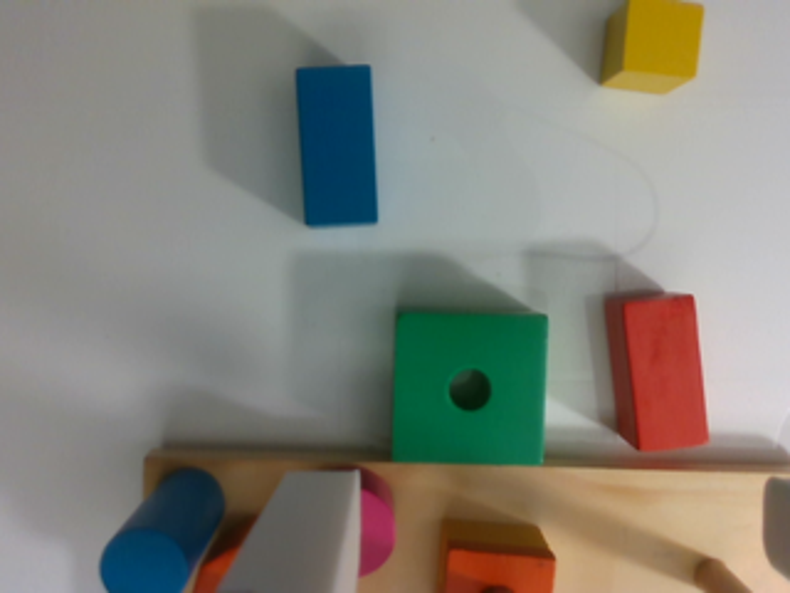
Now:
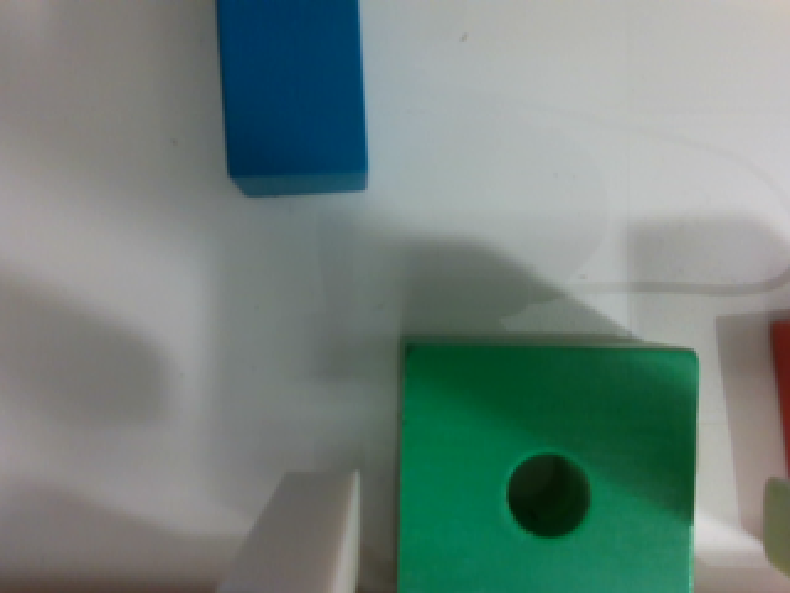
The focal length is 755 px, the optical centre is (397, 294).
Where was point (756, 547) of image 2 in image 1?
[597, 426]
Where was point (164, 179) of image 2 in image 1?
[264, 218]
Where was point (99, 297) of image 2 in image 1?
[229, 284]
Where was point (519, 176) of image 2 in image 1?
[463, 217]
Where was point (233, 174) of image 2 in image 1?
[307, 223]
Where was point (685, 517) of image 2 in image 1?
[539, 401]
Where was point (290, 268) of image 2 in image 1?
[334, 268]
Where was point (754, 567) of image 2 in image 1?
[594, 437]
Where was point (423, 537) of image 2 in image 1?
[405, 410]
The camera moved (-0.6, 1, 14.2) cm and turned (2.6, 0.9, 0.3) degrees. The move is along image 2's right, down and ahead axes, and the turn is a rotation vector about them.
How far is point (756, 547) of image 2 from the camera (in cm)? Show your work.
Match in image 1: (597, 426)
Lens distortion: small
Corrected for the turn = (597, 426) rotated by (-2.6, -0.9, -0.3) degrees = (587, 460)
Parallax in x = 587 - 756 = -169 px
Pixels from centre = 587 - 397 = 190 px
Depth = (focal length * move right - pixels from centre * move ahead) / parallax = (755 * (-0.6) - 190 * 14.2) / (-169) = (-453 - 2698) / (-169) = -3151 / (-169) = 18.6 cm
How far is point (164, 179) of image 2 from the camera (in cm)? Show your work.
Match in image 1: (264, 218)
Lens distortion: small
Corrected for the turn = (264, 218) rotated by (-2.6, -0.9, -0.3) degrees = (252, 253)
Parallax in x = 252 - 164 = 88 px
Pixels from centre = 252 - 397 = -145 px
Depth = (focal length * move right - pixels from centre * move ahead) / parallax = (755 * (-0.6) - (-145) * 14.2) / 88 = (-453 - (-2059)) / 88 = 1606 / 88 = 18.2 cm
